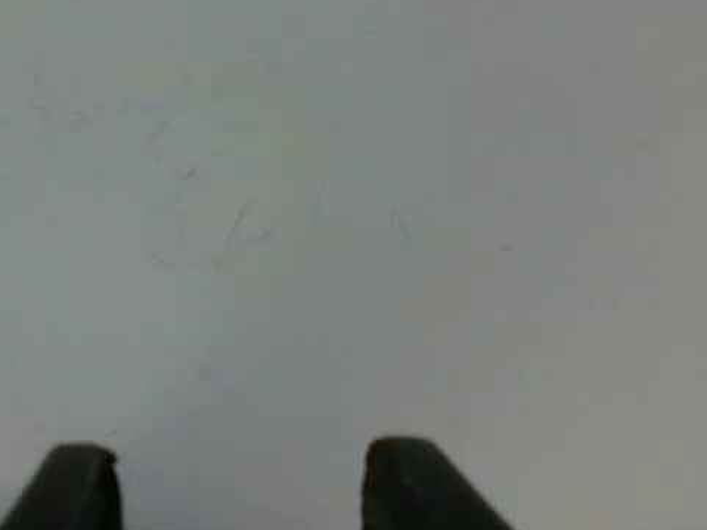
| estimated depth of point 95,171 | 23 in |
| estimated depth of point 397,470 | 4 in |
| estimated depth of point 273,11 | 22 in |
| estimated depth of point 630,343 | 24 in |
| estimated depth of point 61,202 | 24 in |
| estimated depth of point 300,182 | 23 in |
